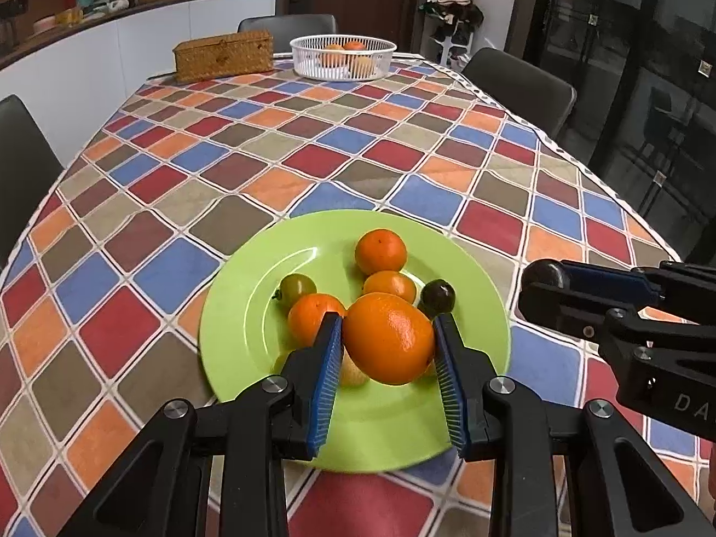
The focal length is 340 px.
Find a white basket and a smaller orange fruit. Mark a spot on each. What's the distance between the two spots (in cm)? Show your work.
White basket: pixel (313, 61), depth ≈ 68.2 cm
Smaller orange fruit: pixel (307, 313), depth ≈ 20.2 cm
Gap across the image ≈ 46.5 cm
Depth gap = 68.2 − 20.2 = 48.0 cm
Distance = √(gap across the image² + depth gap²) = √(46.5² + 48.0²) = 66.8 cm
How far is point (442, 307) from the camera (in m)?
0.239
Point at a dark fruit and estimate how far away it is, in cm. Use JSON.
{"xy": [438, 295], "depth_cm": 23.9}
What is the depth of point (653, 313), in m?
0.274
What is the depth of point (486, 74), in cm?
75.5
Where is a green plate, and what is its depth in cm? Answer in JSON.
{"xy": [384, 426], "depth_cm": 17.5}
